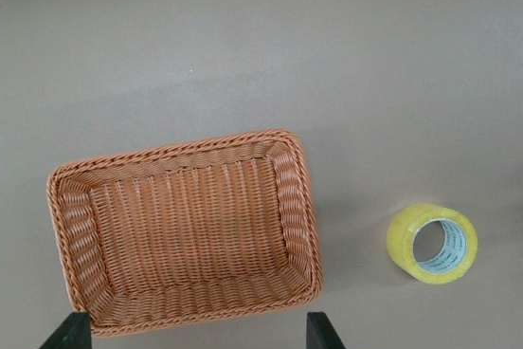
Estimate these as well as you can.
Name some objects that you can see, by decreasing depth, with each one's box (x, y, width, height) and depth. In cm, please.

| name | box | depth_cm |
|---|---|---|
| brown wicker basket | [47, 130, 275, 207] | 54.3 |
| yellow tape roll | [387, 204, 91, 81] | 52.7 |

